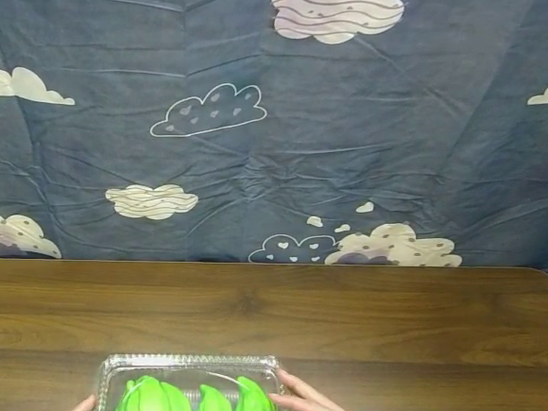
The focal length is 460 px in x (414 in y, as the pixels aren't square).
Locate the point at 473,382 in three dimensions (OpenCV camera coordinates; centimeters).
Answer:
(23.9, 24.4, 63.0)

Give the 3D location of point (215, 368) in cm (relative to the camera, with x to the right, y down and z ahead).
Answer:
(-6.4, 20.3, 50.4)

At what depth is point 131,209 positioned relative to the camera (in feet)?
1.99

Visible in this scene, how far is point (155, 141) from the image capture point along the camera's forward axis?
1.740ft

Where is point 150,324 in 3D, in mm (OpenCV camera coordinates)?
(-170, 185, 613)

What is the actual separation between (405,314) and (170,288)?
329mm

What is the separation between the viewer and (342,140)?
58.4cm

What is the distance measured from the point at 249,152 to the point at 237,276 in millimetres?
219

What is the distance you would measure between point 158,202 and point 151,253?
4.88 inches

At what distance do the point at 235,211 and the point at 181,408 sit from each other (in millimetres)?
307

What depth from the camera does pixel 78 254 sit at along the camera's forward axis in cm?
66.7

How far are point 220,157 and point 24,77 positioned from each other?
0.825 ft

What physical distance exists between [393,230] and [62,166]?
0.47m

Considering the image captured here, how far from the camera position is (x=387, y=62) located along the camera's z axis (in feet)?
1.70

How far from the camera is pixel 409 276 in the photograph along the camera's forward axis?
2.439 ft

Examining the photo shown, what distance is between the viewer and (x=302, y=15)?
0.48 metres

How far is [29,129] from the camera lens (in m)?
0.52

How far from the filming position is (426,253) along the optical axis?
2.408 feet
